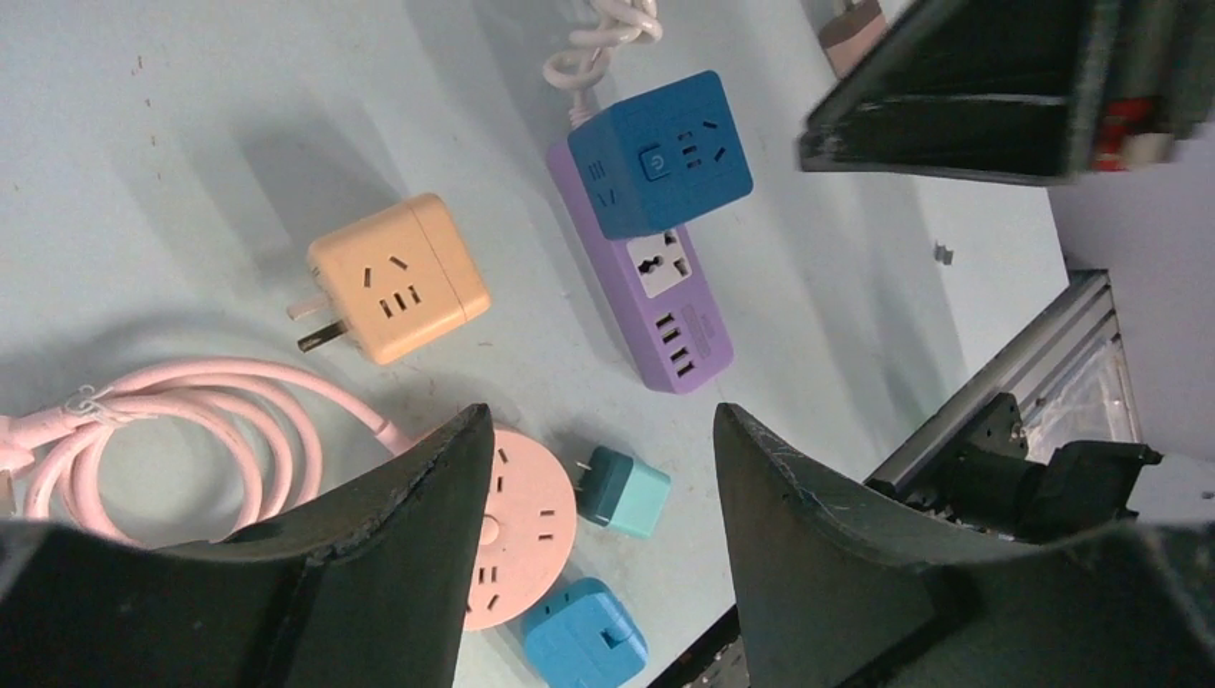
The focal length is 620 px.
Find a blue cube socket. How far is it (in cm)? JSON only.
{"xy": [655, 149], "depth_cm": 26.8}
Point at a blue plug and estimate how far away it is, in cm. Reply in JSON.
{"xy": [583, 644], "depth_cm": 33.8}
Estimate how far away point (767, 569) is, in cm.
10.0
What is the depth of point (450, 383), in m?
0.321
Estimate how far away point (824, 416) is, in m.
0.456
